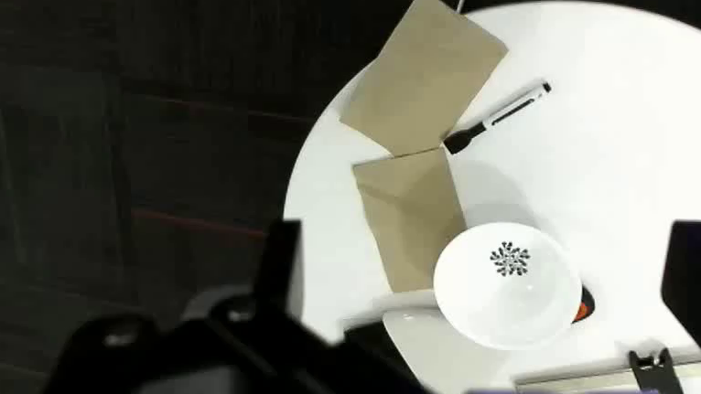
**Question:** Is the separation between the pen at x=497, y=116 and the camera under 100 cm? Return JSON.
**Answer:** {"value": true}

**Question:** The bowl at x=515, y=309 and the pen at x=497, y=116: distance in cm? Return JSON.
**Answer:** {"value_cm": 20.8}

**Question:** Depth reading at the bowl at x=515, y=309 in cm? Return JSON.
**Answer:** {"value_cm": 71.9}

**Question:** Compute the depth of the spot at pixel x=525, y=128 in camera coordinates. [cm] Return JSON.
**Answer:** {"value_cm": 68.0}

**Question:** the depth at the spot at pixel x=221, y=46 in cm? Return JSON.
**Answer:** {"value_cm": 143.2}

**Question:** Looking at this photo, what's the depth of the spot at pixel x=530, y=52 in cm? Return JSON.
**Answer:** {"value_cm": 64.5}

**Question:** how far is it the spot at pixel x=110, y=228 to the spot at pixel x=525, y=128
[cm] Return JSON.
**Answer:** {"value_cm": 129.6}

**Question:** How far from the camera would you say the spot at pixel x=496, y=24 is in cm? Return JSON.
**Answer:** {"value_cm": 64.0}

